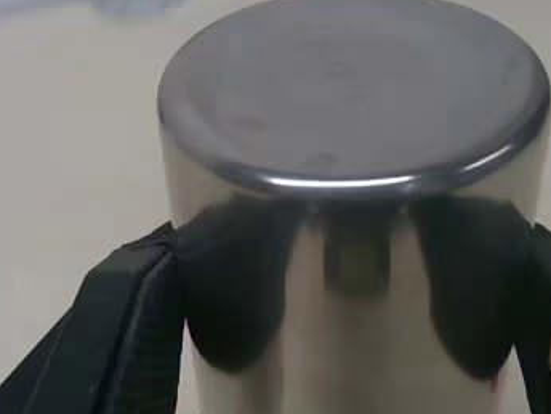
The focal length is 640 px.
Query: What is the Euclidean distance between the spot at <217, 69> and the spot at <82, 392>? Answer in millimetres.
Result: 49 mm
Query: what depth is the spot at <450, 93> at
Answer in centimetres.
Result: 8.1 cm
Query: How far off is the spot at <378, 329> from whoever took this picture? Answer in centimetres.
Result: 7.6 cm
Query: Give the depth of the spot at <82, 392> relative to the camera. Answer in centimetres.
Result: 6.3 cm
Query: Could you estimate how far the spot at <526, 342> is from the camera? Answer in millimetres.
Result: 86 mm
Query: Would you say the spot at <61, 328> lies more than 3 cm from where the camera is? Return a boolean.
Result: true
